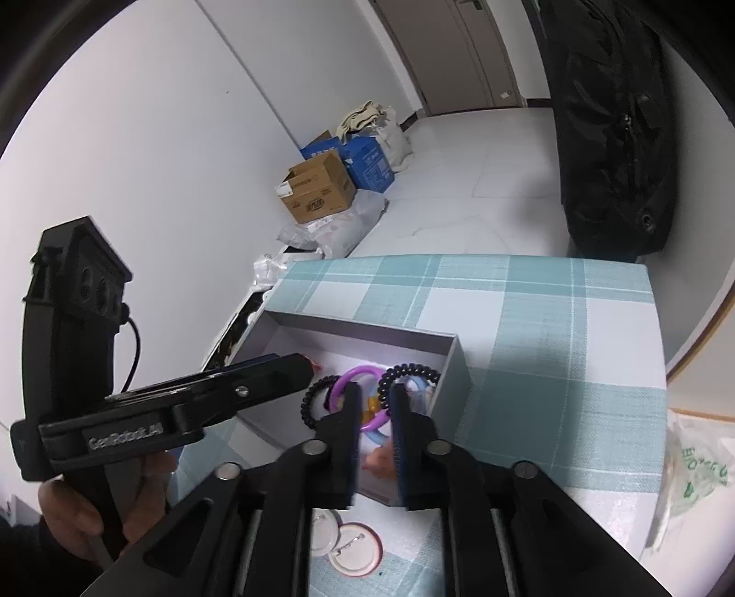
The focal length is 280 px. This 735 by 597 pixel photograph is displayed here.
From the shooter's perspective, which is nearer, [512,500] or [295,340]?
[512,500]

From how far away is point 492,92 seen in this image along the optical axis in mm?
1522

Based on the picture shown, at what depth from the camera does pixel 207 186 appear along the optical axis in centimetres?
86.9

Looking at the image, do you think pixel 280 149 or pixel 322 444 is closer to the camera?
pixel 322 444

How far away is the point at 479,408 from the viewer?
0.589ft

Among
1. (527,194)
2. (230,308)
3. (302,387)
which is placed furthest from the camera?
(230,308)

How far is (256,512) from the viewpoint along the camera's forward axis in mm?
59

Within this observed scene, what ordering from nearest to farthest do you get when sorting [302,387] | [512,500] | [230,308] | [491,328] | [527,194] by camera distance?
[512,500] → [302,387] → [491,328] → [527,194] → [230,308]

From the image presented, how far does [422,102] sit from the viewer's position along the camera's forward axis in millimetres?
1865

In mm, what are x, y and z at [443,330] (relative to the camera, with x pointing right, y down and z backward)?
(57, 10, -232)

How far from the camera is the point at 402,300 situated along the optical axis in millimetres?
273

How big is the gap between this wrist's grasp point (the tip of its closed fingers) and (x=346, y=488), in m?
0.07

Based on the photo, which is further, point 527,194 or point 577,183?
point 527,194

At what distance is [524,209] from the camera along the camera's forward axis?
87.4 centimetres

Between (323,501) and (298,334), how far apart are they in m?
0.21

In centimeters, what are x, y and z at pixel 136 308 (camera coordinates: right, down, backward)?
(-84.1, -3.4, -73.3)

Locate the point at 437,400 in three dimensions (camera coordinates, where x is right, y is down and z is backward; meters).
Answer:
(0.031, 0.041, -0.133)

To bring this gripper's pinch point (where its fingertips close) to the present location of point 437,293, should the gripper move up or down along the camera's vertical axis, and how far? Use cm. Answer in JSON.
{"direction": "up", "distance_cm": 6.0}

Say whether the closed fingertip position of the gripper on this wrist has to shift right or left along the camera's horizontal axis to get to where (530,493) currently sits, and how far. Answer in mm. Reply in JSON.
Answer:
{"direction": "right", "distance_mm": 39}

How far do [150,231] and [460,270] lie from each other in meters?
1.03

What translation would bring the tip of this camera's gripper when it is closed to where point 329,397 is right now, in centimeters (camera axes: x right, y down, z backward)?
(-3.8, 2.7, -8.8)

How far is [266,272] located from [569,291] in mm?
1087

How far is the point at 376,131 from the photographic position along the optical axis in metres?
1.19

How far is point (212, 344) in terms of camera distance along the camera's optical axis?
1.01 metres

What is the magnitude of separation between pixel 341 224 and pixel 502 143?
3.440ft

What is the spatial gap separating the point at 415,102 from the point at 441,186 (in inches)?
55.87

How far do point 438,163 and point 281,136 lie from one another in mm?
814
